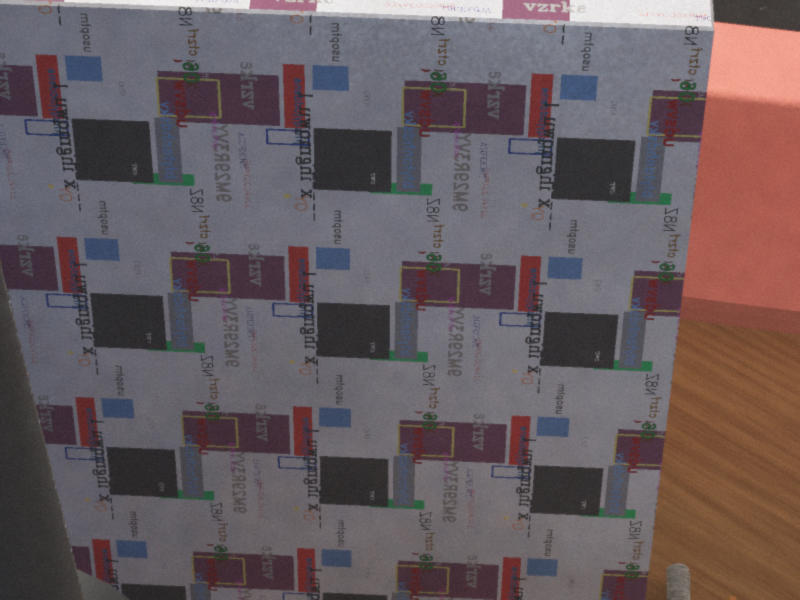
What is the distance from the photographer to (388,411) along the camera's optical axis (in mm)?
732

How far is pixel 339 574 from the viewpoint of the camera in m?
0.785

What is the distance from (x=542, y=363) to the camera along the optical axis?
0.715m

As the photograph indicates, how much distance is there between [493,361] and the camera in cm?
71.5

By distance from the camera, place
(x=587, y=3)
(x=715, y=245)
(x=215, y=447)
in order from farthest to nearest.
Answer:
1. (x=715, y=245)
2. (x=215, y=447)
3. (x=587, y=3)

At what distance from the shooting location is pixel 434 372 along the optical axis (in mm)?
720

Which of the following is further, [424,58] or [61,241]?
[61,241]

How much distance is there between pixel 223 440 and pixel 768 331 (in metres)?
0.274

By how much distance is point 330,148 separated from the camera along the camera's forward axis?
2.174 feet

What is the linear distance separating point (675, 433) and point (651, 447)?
166mm

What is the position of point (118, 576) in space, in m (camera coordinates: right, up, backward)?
(-0.089, -0.087, -0.791)

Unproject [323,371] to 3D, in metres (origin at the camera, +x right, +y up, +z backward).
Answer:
(-0.022, -0.021, -0.722)

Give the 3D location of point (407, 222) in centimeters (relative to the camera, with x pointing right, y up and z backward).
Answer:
(0.2, 2.1, -68.0)

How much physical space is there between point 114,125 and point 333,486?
0.150m

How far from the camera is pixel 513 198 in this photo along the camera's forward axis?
67.2cm

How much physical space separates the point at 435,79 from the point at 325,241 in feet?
0.213

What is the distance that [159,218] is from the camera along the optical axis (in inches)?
26.90

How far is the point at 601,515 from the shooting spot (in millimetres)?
759

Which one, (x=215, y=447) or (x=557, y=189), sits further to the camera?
(x=215, y=447)

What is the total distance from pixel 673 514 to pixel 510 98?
267mm

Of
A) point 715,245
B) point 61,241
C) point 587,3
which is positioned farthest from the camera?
point 715,245

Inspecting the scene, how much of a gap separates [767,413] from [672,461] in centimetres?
4.3

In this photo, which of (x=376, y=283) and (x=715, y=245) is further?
(x=715, y=245)
